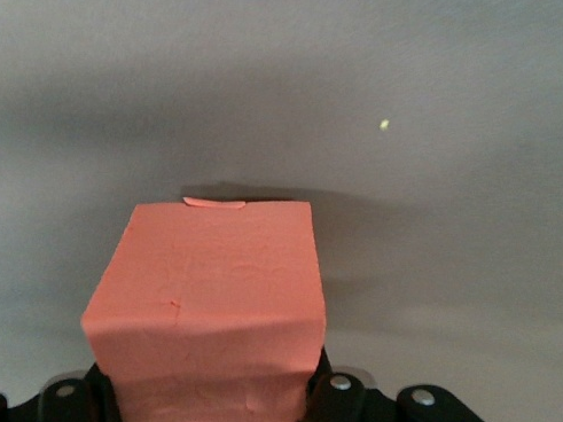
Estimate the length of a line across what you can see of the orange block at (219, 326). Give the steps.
Real size ≈ 6.4 cm
Endpoints: (83, 326), (325, 326)
Size in pixels = 325 - 83 = 242 px
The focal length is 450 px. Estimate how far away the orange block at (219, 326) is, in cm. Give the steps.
Depth = focal length * real size / size in pixels = 450 * 6.4 / 242 = 11.9 cm
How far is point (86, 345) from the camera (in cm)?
21.6
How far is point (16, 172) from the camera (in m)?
0.186
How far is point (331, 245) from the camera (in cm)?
17.4
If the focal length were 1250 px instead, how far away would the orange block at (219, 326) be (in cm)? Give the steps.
Depth = focal length * real size / size in pixels = 1250 * 6.4 / 242 = 33.1 cm
